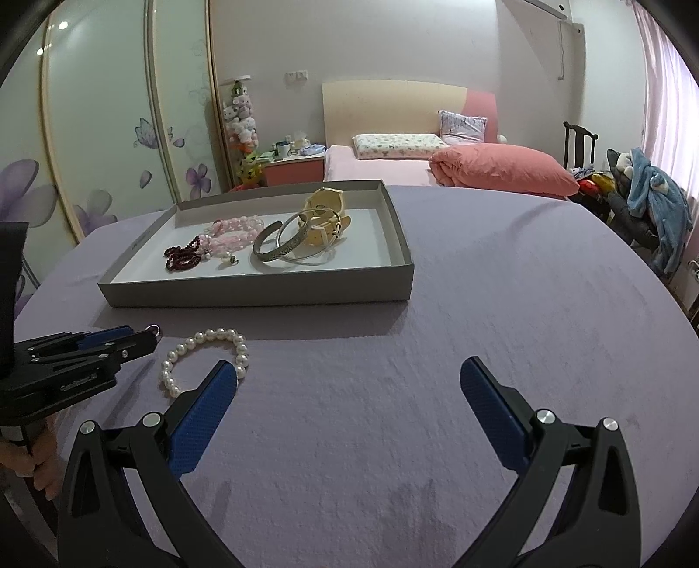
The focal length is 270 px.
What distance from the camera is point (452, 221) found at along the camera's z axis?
323 millimetres

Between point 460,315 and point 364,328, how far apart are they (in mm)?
77

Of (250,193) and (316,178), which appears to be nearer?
(250,193)

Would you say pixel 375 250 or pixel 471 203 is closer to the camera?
pixel 375 250

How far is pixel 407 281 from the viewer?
0.200 m

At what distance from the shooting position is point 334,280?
19.7cm

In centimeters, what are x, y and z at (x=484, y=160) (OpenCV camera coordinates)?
(59.6, -54.3, 98.8)

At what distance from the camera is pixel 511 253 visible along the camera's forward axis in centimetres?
26.5

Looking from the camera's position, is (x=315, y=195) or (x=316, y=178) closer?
(x=315, y=195)

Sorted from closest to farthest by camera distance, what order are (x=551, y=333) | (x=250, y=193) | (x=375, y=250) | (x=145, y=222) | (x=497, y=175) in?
(x=551, y=333)
(x=375, y=250)
(x=250, y=193)
(x=145, y=222)
(x=497, y=175)

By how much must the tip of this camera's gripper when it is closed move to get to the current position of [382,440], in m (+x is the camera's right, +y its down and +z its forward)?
(0.018, 0.050, 0.001)

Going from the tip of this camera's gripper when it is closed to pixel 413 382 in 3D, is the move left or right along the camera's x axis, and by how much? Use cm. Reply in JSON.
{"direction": "right", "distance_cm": 4.0}

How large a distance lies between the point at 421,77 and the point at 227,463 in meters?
2.434

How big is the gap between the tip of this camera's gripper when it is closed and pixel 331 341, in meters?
0.060

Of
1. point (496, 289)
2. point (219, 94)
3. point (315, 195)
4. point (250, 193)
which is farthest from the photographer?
point (219, 94)

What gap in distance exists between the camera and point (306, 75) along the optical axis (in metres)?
1.635

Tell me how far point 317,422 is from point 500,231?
30.5 centimetres

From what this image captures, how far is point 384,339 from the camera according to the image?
0.187 metres

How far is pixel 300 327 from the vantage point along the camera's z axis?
0.199 meters

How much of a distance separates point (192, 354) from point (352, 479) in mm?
147

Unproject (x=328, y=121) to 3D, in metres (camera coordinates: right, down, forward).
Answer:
(-0.159, -1.275, 1.842)

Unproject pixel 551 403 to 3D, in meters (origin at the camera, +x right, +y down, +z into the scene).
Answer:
(0.136, 0.080, 0.129)

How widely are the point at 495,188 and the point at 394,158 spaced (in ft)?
2.766

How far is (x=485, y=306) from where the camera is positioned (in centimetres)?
20.6

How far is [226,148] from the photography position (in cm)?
190.4

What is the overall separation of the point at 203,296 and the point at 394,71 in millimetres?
2266

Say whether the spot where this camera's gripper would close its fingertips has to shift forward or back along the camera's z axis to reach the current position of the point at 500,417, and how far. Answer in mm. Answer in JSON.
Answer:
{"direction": "back", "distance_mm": 60}
